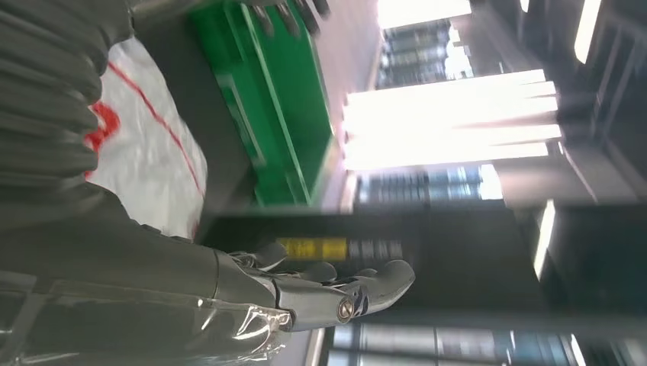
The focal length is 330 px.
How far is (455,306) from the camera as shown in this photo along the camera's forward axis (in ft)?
0.92

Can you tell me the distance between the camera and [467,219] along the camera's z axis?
349 mm

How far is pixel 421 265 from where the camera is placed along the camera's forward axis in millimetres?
321

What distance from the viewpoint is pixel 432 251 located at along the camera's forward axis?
1.088 feet

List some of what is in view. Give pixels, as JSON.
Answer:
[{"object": "package", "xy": [146, 146]}]

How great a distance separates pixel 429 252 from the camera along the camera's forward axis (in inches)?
13.01

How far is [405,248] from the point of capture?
34.1 cm
